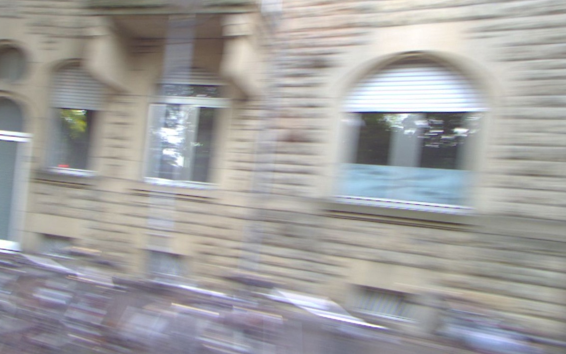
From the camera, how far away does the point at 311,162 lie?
7.40m

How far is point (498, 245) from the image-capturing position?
6.29 meters

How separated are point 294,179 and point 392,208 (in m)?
1.47

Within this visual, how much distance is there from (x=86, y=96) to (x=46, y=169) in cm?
152

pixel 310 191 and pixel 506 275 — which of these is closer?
pixel 506 275

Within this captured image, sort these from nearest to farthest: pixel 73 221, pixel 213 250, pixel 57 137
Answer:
pixel 213 250 < pixel 73 221 < pixel 57 137

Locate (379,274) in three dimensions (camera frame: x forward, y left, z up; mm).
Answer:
(6807, -1324, -1296)

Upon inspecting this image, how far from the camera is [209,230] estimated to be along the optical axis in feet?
26.2

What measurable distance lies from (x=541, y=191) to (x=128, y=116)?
20.9 ft

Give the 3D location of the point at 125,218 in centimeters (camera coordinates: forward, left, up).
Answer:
(834, 275, -69)

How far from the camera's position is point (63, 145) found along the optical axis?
31.7 ft

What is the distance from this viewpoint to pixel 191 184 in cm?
845

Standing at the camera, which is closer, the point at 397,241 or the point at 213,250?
the point at 397,241

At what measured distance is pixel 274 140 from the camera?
770 centimetres

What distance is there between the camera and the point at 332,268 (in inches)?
277

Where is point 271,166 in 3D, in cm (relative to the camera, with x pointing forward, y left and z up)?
(768, 19, 15)

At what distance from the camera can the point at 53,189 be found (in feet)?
28.4

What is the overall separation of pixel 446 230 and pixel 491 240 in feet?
1.70

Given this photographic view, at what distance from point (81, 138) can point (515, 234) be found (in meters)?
7.74

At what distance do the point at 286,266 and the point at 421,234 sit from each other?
197cm

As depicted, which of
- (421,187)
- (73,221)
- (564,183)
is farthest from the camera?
(73,221)

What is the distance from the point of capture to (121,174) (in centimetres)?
850
